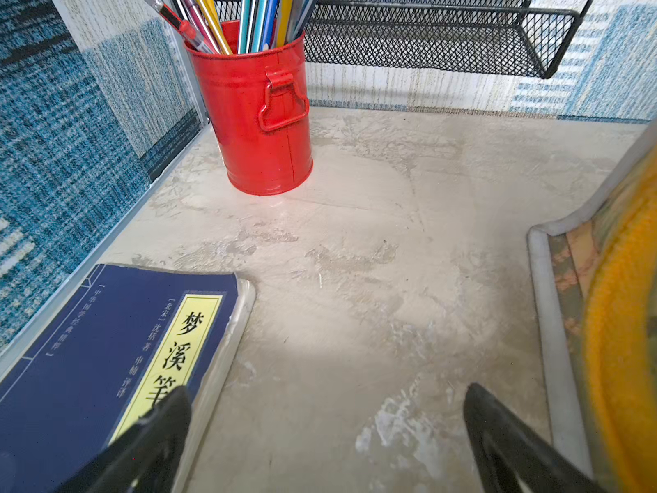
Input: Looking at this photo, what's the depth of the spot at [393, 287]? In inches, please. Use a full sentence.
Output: The distance between the lens and the spot at [393, 287] is 8.0 inches.
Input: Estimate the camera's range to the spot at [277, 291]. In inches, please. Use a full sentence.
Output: The camera sees the spot at [277, 291] at a depth of 8.1 inches.
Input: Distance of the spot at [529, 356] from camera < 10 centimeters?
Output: No
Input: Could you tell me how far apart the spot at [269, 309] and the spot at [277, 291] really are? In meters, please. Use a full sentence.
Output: The vector from the spot at [269, 309] to the spot at [277, 291] has a length of 0.014 meters.
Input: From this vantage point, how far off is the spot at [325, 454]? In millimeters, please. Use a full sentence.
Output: The distance between the lens and the spot at [325, 454] is 144 millimeters.
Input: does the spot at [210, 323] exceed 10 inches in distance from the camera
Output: No
